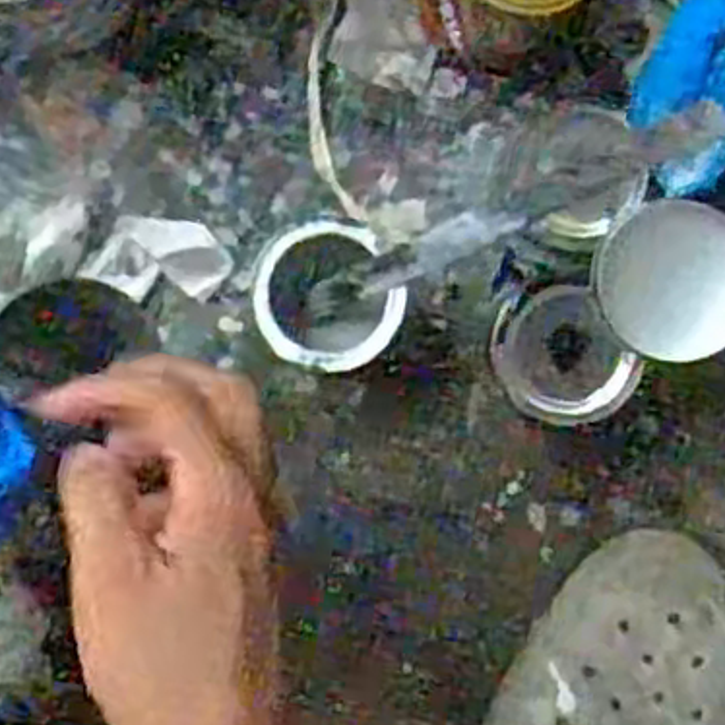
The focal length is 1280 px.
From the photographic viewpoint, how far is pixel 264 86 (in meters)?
0.685

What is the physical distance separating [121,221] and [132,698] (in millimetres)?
314

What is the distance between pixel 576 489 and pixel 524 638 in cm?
8.1

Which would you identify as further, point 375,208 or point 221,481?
point 375,208

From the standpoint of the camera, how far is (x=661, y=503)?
666mm

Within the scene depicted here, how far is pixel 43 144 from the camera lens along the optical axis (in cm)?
68.2

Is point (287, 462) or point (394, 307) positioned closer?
point (394, 307)

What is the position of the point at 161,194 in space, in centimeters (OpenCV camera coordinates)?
(-10.7, -9.0, 68.5)

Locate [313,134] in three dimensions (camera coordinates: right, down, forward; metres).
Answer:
(-0.027, -0.123, 0.684)

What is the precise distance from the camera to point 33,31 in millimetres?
679

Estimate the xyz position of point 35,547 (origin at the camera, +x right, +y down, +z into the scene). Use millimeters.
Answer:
(-110, 62, 442)

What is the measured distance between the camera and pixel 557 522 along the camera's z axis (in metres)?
0.673

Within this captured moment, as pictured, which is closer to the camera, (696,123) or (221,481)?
(221,481)

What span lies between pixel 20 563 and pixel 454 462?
0.292 meters

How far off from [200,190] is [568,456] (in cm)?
24.2

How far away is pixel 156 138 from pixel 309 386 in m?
0.156

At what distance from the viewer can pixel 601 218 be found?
2.018 feet

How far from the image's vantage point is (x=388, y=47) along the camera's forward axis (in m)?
0.687

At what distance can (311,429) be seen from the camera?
68.4cm

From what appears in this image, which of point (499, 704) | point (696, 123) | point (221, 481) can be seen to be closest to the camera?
point (221, 481)

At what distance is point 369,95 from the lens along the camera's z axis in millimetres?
691

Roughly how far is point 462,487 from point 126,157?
0.820 ft

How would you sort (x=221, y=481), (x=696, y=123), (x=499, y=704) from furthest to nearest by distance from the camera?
(x=499, y=704) > (x=696, y=123) > (x=221, y=481)
